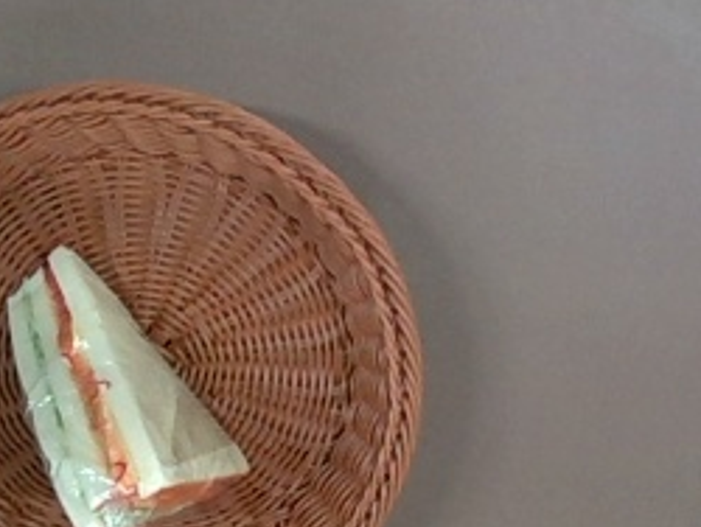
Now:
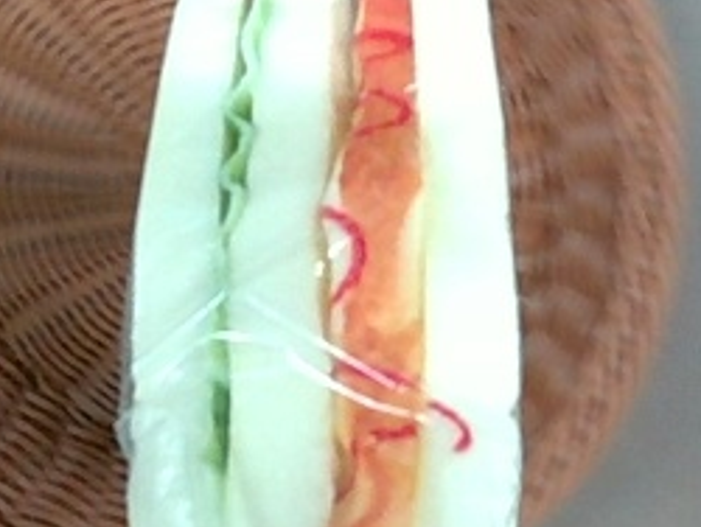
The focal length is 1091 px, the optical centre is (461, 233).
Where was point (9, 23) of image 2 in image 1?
out of view
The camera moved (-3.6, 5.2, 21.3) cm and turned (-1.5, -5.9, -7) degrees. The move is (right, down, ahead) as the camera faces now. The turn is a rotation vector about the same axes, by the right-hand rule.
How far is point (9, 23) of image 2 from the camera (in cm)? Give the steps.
Match in image 1: out of view, so can't triangulate
Estimated depth: about 37.0 cm
